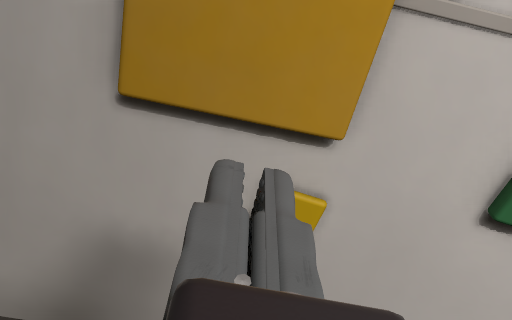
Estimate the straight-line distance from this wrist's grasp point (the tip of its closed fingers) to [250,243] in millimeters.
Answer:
22

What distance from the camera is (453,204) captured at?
0.33 m

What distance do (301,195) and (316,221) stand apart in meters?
0.03

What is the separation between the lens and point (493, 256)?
1.161 feet

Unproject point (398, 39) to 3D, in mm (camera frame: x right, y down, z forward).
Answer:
(88, -74, 266)

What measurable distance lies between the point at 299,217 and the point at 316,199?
0.02m

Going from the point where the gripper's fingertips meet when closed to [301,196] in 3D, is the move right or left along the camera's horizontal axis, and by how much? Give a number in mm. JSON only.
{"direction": "right", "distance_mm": 37}

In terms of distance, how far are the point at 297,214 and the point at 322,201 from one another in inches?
0.83

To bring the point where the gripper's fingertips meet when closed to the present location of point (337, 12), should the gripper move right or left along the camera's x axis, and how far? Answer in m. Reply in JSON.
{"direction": "right", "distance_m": 0.050}

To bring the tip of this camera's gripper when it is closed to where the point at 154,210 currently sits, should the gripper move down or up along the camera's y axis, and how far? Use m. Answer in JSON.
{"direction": "down", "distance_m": 0.026}

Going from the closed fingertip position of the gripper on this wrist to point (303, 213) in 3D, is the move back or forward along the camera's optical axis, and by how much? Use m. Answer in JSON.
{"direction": "forward", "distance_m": 0.166}

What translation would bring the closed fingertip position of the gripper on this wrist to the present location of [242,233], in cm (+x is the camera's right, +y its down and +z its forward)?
(0.0, 0.6, -4.1)

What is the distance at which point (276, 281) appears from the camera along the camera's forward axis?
0.10m

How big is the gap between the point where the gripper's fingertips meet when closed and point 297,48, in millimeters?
128

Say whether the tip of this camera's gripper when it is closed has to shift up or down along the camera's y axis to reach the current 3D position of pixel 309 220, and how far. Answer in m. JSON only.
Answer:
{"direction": "down", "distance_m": 0.032}

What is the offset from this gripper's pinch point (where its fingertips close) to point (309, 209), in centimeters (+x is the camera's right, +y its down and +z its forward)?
(4.3, 2.3, 16.4)

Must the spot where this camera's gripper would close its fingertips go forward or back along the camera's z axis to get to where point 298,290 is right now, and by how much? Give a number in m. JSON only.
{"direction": "back", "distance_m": 0.057}

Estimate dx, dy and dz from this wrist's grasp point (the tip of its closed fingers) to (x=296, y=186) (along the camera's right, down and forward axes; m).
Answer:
(0.034, 0.006, 0.163)

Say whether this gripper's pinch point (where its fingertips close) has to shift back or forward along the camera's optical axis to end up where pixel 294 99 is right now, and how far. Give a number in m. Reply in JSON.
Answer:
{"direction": "forward", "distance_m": 0.113}

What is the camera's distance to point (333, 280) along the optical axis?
0.37 metres
